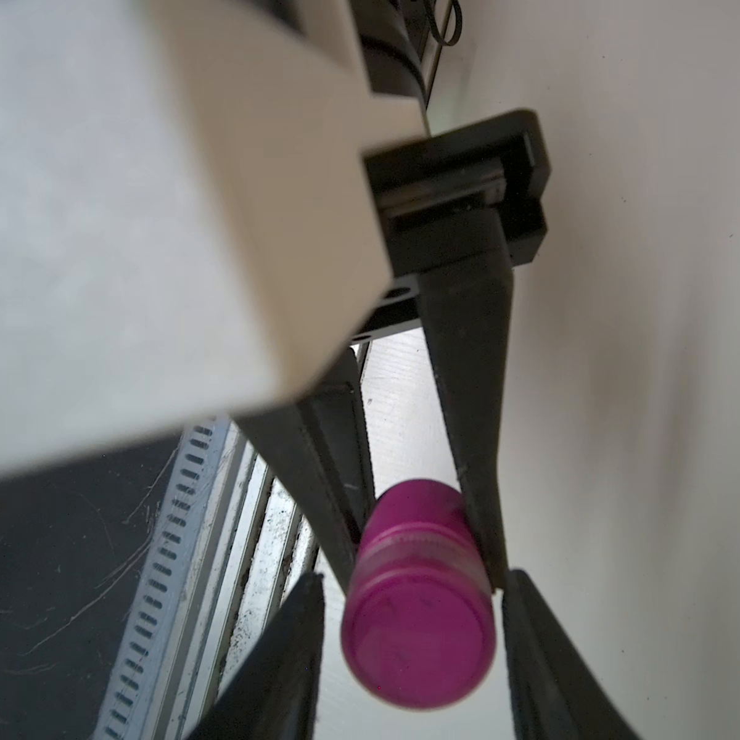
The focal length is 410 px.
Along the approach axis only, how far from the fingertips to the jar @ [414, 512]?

1.3 centimeters

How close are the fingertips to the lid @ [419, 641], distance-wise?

0.9 centimeters

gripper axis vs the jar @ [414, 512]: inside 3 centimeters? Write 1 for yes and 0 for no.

1

